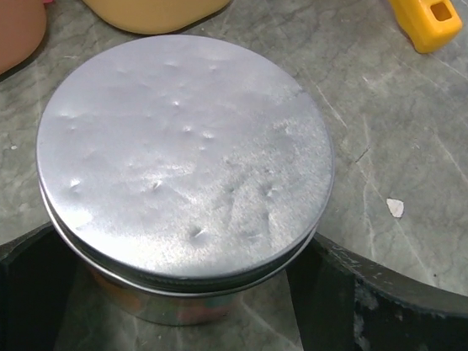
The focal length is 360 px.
Looking at the silver lid, how wide is it?
Around 77mm
What's the range from the camera to the silver lid?
Around 94mm
